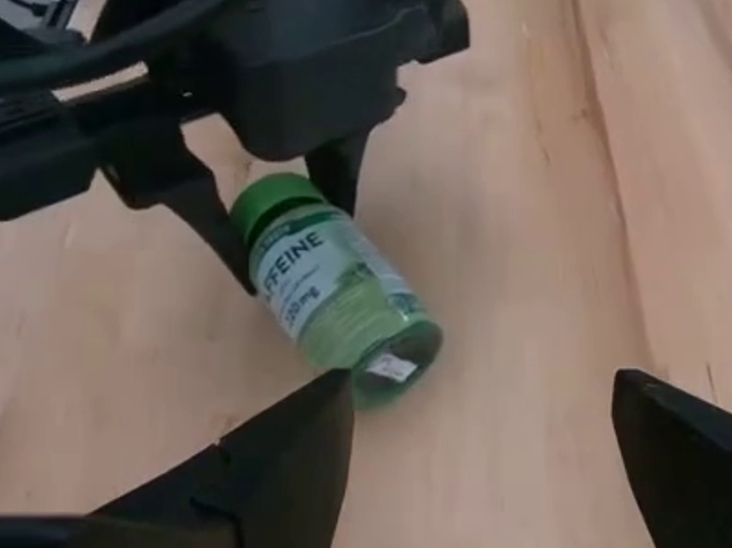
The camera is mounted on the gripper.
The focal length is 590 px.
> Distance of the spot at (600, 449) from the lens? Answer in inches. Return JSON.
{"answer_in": 8.3}
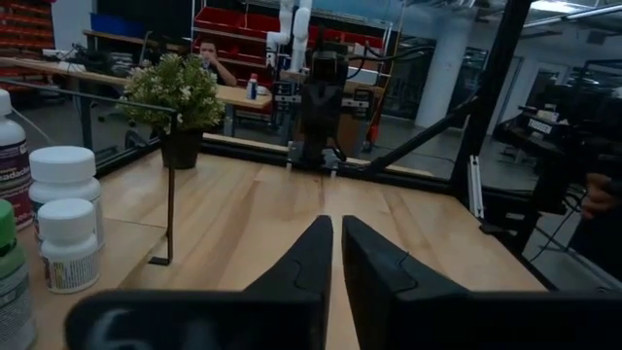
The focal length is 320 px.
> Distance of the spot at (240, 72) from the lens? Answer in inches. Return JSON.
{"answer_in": 183.1}
